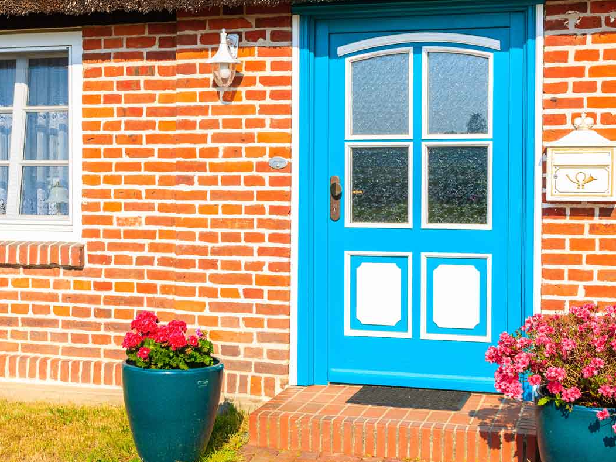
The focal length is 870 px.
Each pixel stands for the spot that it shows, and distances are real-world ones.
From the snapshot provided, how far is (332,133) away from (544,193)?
56.4 inches

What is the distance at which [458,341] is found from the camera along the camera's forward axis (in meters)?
5.50

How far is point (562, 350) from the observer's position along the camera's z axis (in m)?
4.10

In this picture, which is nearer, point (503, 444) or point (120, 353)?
point (503, 444)

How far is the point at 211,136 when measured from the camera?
225 inches

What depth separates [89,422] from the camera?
5497 mm

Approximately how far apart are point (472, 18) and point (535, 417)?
2505mm

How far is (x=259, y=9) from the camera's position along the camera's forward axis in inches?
221

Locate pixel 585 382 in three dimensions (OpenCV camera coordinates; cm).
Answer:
(129, 70, 406)

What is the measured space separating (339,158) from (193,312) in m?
1.40

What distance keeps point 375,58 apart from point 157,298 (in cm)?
217

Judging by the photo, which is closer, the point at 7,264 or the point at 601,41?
the point at 601,41

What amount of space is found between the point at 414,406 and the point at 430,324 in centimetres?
59

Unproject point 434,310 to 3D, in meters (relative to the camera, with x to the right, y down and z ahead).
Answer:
(0.80, 0.50, 5.54)

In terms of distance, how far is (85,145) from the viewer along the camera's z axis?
6074 mm

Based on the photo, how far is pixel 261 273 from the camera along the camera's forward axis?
5618mm

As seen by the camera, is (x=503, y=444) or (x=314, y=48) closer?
(x=503, y=444)

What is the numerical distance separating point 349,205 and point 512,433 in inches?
72.3

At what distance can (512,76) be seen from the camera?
535 centimetres

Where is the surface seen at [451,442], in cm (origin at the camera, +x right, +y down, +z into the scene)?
(78, 114, 471)

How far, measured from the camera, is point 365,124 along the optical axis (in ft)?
18.7
